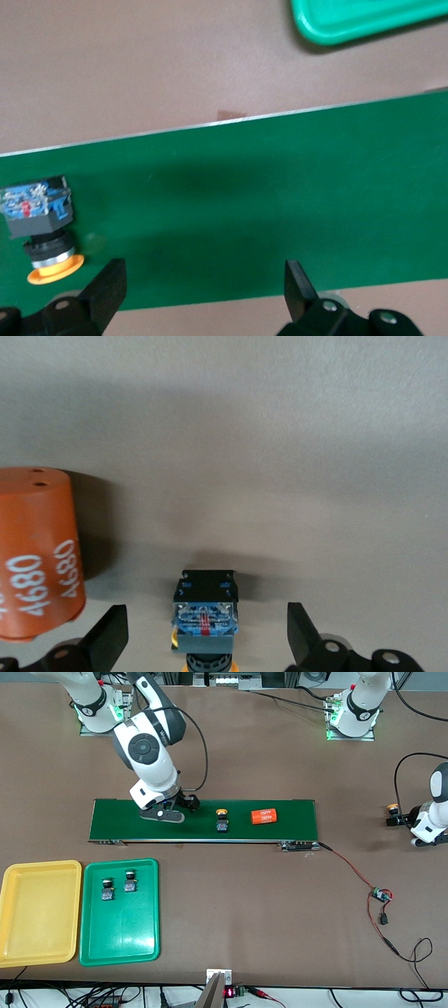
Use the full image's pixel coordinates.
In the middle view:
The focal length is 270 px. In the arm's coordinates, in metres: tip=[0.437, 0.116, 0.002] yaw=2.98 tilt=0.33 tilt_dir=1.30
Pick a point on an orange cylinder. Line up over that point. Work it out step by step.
Orange cylinder: pixel (35, 560)
Spot straight below the gripper: (209, 609)
Offset right in the image ~ -0.077 m
Offset up in the image ~ 0.050 m
Image right, in the arm's axes = (cos(yaw), sin(yaw)) = (cos(2.98), sin(2.98)) = (-0.987, 0.161)
Image up, in the arm's axes = (-sin(yaw), cos(yaw)) = (-0.161, -0.987)
Move = offset right * image right + offset up * image up = -0.077 * (-0.987, 0.161) + 0.050 * (-0.161, -0.987) = (0.068, -0.062) m
Goal = tip + move = (0.437, 0.116) + (0.068, -0.062) = (0.505, 0.054) m
Distance to move = sqrt(0.068**2 + (-0.062)**2) = 0.092 m
Lined up already (within 0.02 m)? 0.092 >= 0.02, so no
